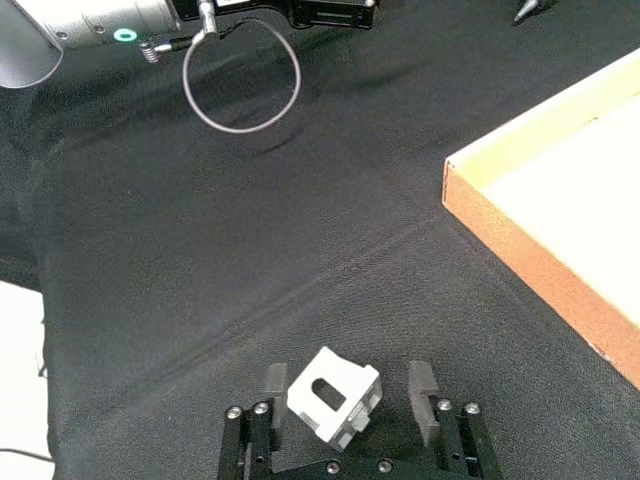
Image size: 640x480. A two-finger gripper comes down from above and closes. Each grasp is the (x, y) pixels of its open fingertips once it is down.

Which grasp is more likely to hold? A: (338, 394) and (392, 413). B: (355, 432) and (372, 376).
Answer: A

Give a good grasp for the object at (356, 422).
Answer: [[330, 378], [384, 461]]

